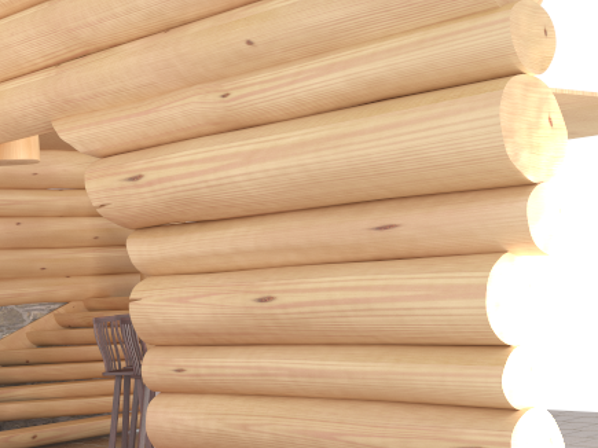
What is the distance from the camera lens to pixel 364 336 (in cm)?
644

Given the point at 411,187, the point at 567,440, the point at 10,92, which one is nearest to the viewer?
the point at 411,187

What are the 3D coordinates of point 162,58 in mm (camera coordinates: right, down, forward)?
(-847, -1027, 7619)

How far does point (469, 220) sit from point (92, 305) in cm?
887

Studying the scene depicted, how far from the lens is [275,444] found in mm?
6847

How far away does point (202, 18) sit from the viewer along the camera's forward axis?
761 cm

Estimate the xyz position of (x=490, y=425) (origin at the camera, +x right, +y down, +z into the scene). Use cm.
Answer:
(91, 96, 580)

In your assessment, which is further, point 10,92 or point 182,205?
point 10,92

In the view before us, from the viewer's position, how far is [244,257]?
23.8ft

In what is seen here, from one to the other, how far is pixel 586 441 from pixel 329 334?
4.69 meters

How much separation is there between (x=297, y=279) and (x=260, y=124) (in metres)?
1.01

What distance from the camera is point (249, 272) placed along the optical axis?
720cm

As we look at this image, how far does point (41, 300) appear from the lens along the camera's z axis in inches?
544

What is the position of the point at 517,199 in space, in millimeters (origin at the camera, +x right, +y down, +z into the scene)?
(1029, -111, 5787)

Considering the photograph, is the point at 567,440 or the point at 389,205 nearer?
the point at 389,205

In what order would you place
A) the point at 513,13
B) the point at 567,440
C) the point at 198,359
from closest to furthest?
1. the point at 513,13
2. the point at 198,359
3. the point at 567,440

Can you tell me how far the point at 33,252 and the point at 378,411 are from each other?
819cm

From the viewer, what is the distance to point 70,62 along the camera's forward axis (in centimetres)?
855

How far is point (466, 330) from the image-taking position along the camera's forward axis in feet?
19.4

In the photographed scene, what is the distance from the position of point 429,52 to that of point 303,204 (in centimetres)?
122

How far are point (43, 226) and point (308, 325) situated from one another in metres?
7.81

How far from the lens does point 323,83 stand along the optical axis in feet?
21.7

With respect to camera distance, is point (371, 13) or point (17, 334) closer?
point (371, 13)
